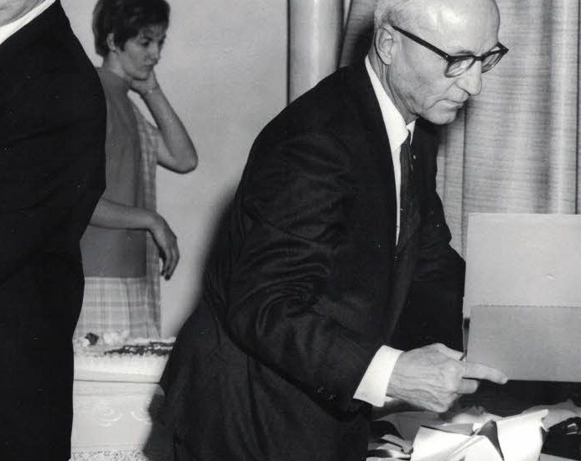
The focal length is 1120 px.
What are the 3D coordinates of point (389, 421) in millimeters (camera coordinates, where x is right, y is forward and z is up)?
(197, 2255, -381)

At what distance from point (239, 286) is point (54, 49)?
0.51 m

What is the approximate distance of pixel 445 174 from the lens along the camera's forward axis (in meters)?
3.15

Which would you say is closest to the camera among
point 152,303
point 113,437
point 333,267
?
point 333,267

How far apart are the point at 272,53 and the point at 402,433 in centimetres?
252

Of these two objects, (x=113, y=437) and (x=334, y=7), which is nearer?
(x=113, y=437)

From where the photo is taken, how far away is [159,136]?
4.25 metres

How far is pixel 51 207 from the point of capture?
5.66 ft

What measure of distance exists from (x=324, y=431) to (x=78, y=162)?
568 mm

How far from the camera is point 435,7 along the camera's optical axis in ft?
5.75

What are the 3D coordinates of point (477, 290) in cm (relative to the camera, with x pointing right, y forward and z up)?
(31, 192, -10)

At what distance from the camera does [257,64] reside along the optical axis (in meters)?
4.43

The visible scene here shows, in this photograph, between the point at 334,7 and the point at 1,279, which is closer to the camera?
the point at 1,279

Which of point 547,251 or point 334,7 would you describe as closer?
point 547,251

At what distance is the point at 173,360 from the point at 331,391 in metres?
0.35

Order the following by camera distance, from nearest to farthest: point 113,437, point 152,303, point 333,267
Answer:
point 333,267 → point 113,437 → point 152,303

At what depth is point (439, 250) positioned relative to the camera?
222cm

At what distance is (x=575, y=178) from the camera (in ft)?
9.41

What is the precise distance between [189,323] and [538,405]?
38.1 inches

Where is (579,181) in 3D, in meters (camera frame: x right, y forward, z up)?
(0.69, 2.79, 0.12)

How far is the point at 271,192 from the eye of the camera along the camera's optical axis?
1.67 metres

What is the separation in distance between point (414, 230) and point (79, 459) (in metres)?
1.06

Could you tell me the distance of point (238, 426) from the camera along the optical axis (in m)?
1.73
